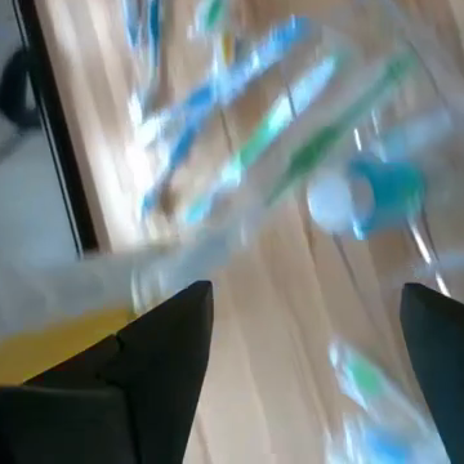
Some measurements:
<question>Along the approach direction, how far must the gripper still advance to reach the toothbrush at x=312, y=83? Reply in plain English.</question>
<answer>Measured along the approach axis, the fingertips are short of the toothbrush at x=312, y=83 by 20.2 centimetres.</answer>
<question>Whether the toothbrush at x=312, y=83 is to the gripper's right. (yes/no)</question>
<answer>yes</answer>
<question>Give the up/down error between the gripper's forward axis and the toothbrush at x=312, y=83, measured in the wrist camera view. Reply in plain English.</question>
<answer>On the wrist cam picture, the toothbrush at x=312, y=83 is away from where the fingers aim, vertically, by 5.6 centimetres up.</answer>
